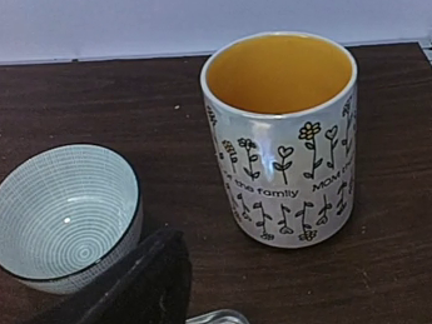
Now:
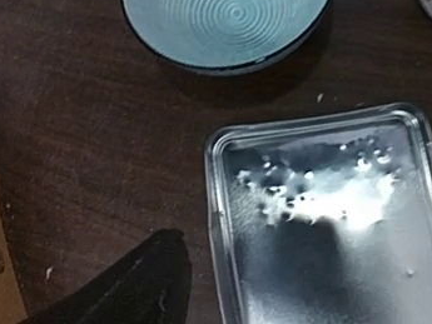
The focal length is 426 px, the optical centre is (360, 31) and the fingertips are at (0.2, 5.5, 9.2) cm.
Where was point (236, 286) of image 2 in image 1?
out of view
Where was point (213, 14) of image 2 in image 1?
[66, 254]
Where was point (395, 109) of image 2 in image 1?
[220, 317]
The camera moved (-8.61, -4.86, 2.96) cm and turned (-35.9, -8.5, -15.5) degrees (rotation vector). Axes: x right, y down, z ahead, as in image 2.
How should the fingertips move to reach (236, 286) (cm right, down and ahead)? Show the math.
Match in image 1: out of view, so can't triangulate
Estimated depth ≈ 18.7 cm
Right of the camera ≈ -6.4 cm
Down from the camera ≈ 13.3 cm
Offset = (right, down, depth) − fingertips = (-6.4, 13.3, 18.7) − (0.2, 5.5, 9.2) = (-6.6, 7.8, 9.5) cm
Is that point where the fingertips would close? no
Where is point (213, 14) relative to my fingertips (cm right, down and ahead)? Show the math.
Match in image 1: (66, 254)
Lens distortion: too large to triangulate
Estimated depth ≈ 23.5 cm
Right of the camera ≈ -8.5 cm
Down from the camera ≈ -1.0 cm
Offset = (right, down, depth) − fingertips = (-8.5, -1.0, 23.5) − (0.2, 5.5, 9.2) = (-8.7, -6.5, 14.3) cm
Is that point where the fingertips would close? no
